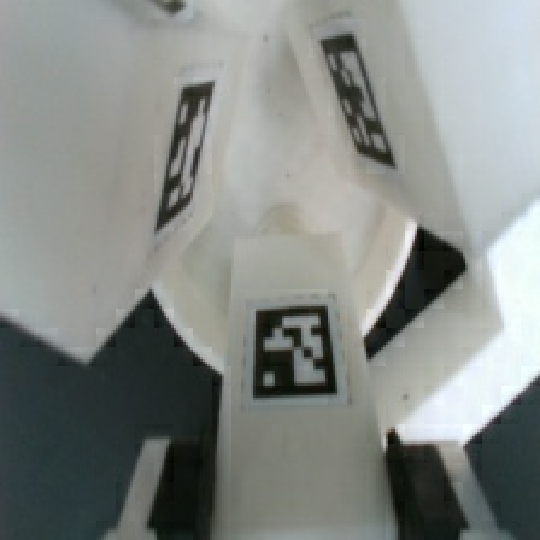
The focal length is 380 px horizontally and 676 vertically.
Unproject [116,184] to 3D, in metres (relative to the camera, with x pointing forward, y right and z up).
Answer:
(0.073, -0.030, 0.009)

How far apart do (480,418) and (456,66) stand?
11.9cm

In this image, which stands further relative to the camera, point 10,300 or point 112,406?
point 112,406

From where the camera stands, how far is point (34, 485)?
0.636 ft

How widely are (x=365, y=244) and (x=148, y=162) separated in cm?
10.6

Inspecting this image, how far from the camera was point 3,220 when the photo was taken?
0.202 ft

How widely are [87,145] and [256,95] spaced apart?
93 millimetres

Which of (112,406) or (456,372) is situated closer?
(456,372)

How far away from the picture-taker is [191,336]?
151mm

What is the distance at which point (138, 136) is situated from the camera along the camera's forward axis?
2.93 inches

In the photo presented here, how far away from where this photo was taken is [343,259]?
0.331ft

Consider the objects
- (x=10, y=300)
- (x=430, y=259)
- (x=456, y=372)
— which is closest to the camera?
(x=10, y=300)

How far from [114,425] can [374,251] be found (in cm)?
13.2

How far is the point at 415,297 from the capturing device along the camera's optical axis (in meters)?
0.17

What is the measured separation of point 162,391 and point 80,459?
0.159 feet

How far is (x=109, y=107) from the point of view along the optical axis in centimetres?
6.5

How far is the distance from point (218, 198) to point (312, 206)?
0.04 metres

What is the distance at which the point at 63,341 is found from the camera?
7.4 cm

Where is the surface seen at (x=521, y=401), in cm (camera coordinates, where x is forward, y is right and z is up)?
(18.9, 12.3, -3.8)

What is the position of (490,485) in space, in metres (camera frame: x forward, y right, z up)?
(0.201, 0.114, -0.065)

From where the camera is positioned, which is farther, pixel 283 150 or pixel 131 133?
pixel 283 150

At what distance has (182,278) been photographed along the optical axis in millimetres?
159

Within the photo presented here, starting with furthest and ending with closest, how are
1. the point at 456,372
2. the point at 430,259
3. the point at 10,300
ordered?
the point at 430,259 → the point at 456,372 → the point at 10,300
